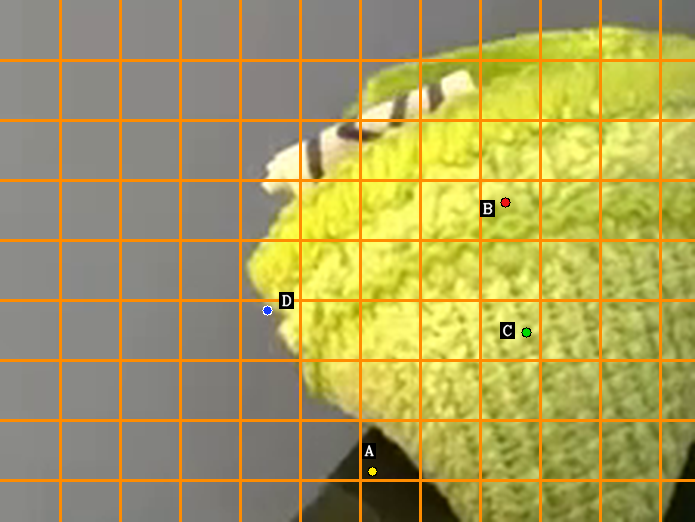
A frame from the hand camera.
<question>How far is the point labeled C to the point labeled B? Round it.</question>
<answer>0.01 m.</answer>
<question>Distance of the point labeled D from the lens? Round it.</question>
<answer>0.13 m.</answer>
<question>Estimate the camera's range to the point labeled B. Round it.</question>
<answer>0.08 m.</answer>
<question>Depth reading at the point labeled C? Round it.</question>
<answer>0.07 m.</answer>
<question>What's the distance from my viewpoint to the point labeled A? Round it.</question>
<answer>0.08 m.</answer>
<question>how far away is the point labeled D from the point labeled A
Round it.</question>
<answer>0.06 m.</answer>
